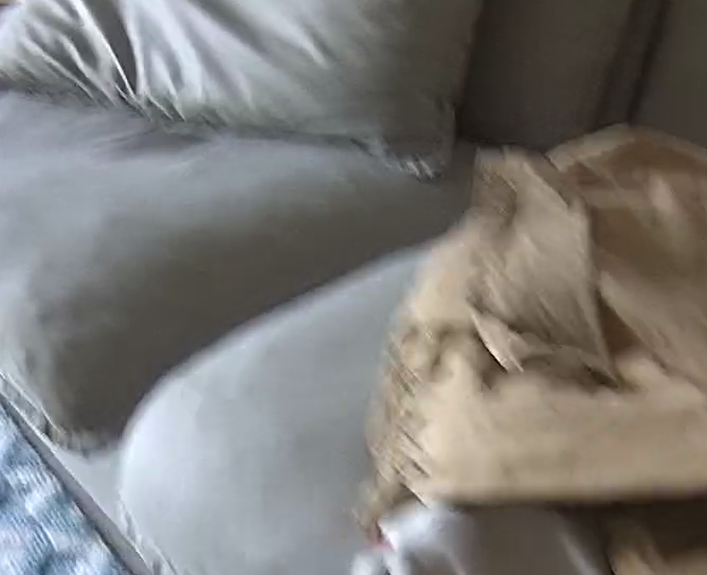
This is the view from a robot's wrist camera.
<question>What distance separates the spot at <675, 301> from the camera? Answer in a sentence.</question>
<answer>The range from the camera to the spot at <675, 301> is 278 mm.</answer>
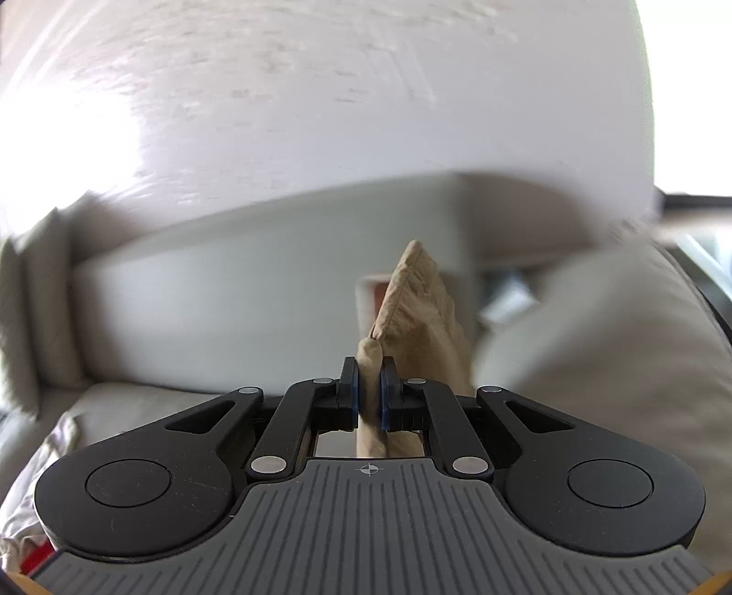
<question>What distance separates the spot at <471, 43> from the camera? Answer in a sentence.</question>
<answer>The range from the camera to the spot at <471, 43> is 341 mm.</answer>
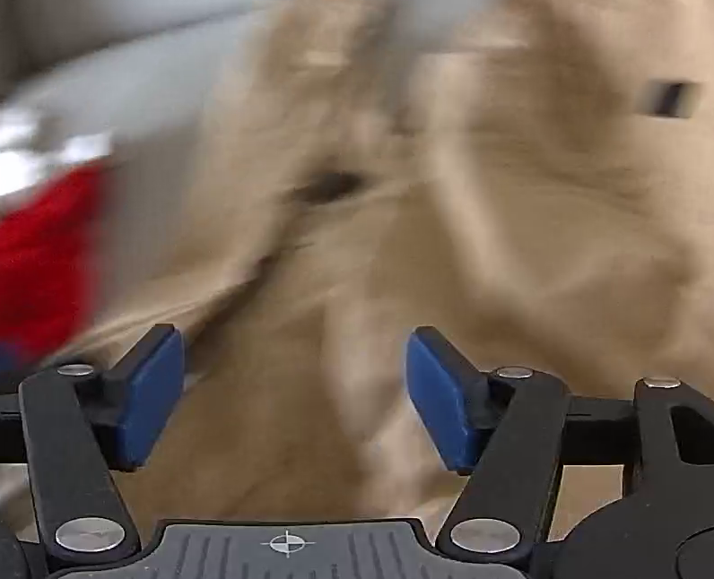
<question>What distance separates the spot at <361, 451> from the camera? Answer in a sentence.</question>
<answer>The range from the camera to the spot at <361, 451> is 293 mm.</answer>
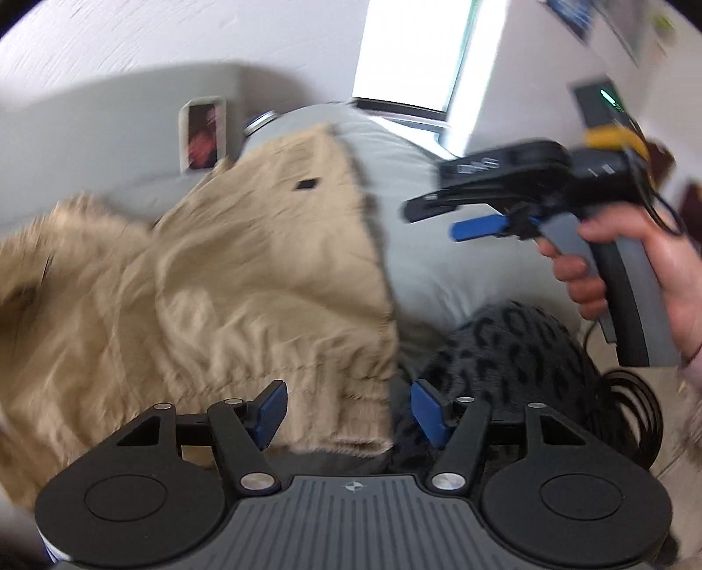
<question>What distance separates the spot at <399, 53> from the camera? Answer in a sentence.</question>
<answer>The range from the camera to the spot at <399, 53> is 843 mm.</answer>
